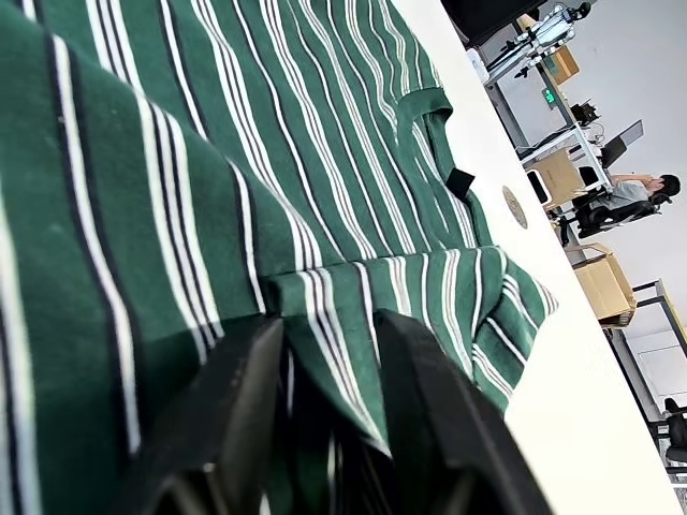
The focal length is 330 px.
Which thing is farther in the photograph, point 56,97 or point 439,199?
point 439,199

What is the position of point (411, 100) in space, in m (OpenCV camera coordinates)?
(0.062, -0.158, 0.284)

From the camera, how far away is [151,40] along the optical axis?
0.386 feet

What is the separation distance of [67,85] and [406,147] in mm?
212

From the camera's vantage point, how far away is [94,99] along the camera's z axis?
85 millimetres

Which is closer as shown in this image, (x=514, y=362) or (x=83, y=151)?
(x=83, y=151)

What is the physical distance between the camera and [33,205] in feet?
0.238

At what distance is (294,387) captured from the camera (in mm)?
103

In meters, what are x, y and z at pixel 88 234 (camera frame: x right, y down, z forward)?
(-0.061, -0.012, 0.079)

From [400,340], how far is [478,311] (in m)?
0.141

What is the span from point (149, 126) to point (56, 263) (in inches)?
1.82

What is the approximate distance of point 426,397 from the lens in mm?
62

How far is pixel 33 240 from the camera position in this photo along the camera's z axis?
7.1 centimetres

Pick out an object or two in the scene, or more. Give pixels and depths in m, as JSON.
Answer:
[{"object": "small dark tag", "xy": [459, 181], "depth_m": 0.285}]

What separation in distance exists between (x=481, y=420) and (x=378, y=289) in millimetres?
83

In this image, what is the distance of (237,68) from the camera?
14.6cm

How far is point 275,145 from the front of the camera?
0.147 metres

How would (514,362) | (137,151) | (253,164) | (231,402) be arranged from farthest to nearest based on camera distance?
(514,362)
(253,164)
(137,151)
(231,402)
